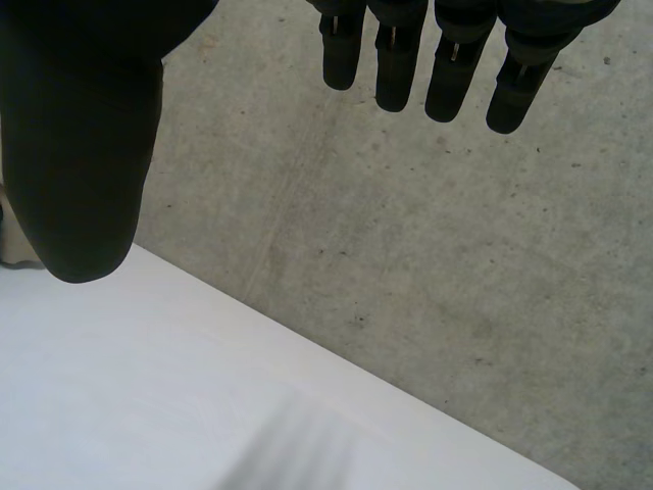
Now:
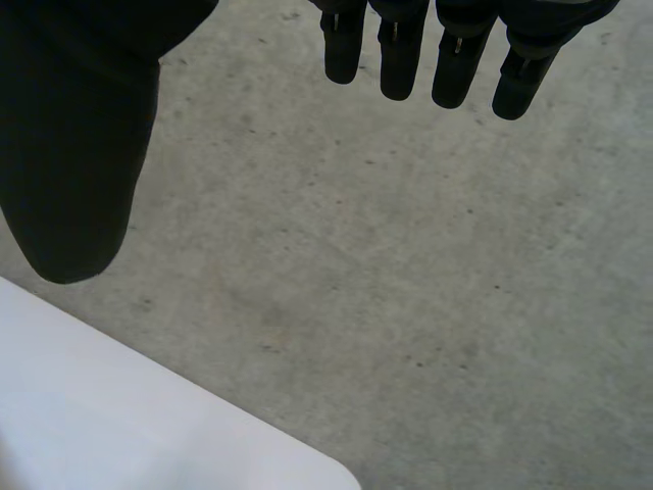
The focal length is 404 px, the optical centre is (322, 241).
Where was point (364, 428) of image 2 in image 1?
[595, 446]
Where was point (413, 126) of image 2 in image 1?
[626, 118]
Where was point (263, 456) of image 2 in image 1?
[496, 469]
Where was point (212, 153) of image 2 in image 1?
[411, 178]
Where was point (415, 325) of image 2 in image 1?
[649, 334]
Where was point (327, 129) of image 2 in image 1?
[525, 137]
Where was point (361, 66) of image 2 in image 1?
[558, 68]
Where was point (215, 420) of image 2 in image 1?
[441, 430]
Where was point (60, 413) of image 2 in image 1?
[327, 421]
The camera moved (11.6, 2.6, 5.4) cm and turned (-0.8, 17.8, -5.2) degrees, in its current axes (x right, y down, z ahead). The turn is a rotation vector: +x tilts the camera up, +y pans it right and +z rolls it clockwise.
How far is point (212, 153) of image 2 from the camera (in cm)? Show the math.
Match in image 1: (411, 178)
Lens distortion: small
Corrected for the turn = (411, 178) rotated by (0.8, -17.8, 5.2) degrees = (290, 176)
Parallax in x = 290 − 212 = 78 px
Pixels from centre = 290 − 322 = -32 px
Depth = (focal length × move right − pixels from centre × move ahead) / parallax = (404 × 11.6 − (-32) × 5.4) / 78 = (4686.4 − (-172.8)) / 78 = 4859.2 / 78 = 62.3 cm
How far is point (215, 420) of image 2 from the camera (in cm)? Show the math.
Match in image 1: (441, 430)
Lens distortion: small
Corrected for the turn = (441, 430) rotated by (0.8, -17.8, 5.2) degrees = (296, 421)
Parallax in x = 296 − 215 = 81 px
Pixels from centre = 296 − 322 = -26 px
Depth = (focal length × move right − pixels from centre × move ahead) / parallax = (404 × 11.6 − (-26) × 5.4) / 81 = (4686.4 − (-140.4)) / 81 = 4826.8 / 81 = 59.6 cm
